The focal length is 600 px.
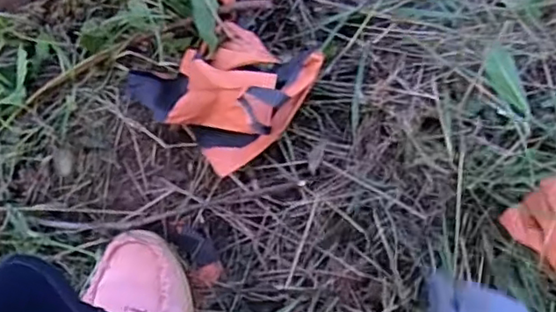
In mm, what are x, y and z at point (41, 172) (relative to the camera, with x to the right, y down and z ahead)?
(-246, 17, 606)

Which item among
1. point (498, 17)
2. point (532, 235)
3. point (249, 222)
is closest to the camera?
point (532, 235)

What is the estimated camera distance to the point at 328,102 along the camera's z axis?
0.64 meters

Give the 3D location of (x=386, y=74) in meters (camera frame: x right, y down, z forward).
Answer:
(0.109, -0.083, 0.621)

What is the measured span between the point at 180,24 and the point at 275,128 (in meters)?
0.17

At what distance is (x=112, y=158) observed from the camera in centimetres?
62.0

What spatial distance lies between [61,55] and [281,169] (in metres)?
0.27

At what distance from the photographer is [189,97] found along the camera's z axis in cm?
58.1

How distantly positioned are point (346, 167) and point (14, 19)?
408 millimetres

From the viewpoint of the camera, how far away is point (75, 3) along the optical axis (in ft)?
2.22

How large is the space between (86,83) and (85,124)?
4.6 centimetres

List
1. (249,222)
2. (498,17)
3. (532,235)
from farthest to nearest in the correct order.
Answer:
(498,17) → (249,222) → (532,235)

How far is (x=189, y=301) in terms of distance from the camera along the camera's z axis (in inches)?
23.27

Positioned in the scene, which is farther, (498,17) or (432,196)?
(498,17)

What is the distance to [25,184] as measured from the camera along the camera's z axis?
61.8 cm

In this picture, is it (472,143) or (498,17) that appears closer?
(472,143)

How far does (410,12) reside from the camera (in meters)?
0.67

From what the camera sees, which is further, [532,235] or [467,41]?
[467,41]

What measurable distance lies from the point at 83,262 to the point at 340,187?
27.0 centimetres

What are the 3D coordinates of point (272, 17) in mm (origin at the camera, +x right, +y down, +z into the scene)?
(-7, -162, 700)

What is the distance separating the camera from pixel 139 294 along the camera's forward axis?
56.0 centimetres

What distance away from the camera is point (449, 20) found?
660 mm

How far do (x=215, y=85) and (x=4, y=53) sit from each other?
246 mm
